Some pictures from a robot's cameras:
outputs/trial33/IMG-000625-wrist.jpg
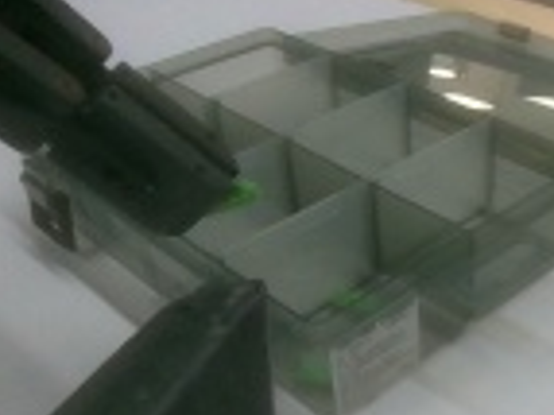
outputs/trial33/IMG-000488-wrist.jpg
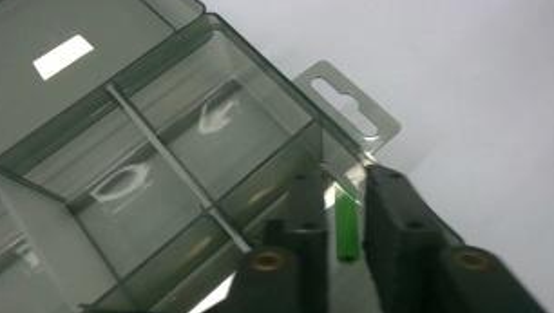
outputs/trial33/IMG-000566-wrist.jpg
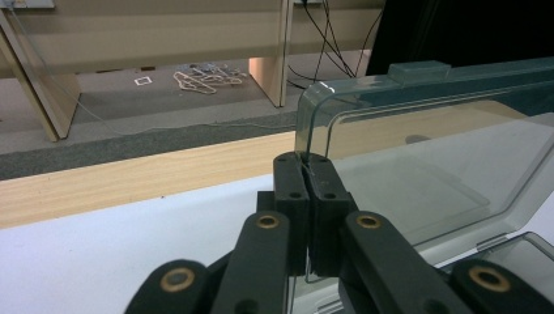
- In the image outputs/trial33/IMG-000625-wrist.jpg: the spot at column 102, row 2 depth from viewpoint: 599 mm.
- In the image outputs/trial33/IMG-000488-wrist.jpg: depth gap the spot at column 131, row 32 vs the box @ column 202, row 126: 28 mm.
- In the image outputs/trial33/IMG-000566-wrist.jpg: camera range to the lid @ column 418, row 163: 168 mm.
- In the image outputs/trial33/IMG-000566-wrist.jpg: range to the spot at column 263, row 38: 1509 mm.
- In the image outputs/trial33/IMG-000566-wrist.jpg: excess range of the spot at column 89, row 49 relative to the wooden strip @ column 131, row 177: 905 mm.
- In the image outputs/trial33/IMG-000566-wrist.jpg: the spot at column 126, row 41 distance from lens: 1263 mm.
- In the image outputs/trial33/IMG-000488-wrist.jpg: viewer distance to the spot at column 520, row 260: 142 mm.
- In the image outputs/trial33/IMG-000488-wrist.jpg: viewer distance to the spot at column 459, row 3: 195 mm.
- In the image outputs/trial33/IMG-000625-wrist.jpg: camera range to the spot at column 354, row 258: 298 mm.
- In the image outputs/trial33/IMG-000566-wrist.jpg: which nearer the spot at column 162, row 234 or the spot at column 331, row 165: The spot at column 331, row 165.
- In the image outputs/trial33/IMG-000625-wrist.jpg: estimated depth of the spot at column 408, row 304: 250 mm.
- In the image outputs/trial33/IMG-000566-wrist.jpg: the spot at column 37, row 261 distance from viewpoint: 214 mm.
